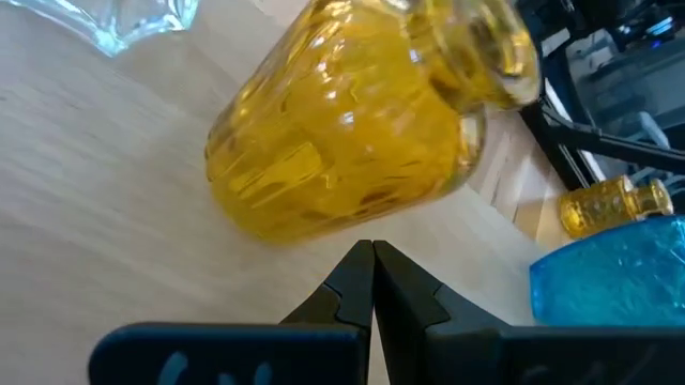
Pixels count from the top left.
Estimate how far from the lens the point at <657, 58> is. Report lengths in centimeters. 193.5
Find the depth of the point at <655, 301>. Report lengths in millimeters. 189
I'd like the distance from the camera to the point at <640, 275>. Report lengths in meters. 0.195
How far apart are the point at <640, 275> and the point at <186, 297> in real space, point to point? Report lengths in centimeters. 23.5
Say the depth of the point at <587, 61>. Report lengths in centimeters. 211.2
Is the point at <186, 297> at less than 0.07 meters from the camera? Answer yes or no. no
